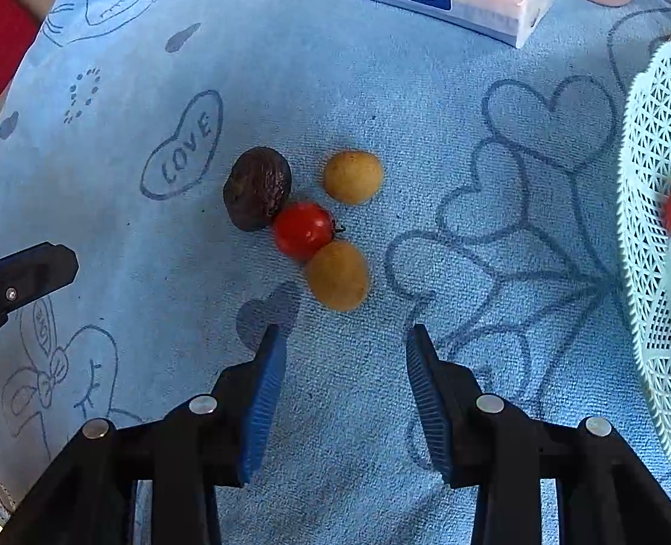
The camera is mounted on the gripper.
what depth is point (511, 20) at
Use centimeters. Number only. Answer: 14.6
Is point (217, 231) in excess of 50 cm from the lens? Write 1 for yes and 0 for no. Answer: 0
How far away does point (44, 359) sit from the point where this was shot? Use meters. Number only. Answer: 0.214
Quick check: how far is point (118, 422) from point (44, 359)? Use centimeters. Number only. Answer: 9.9
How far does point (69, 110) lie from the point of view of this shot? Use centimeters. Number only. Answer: 26.9
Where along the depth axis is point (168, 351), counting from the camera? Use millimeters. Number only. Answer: 185
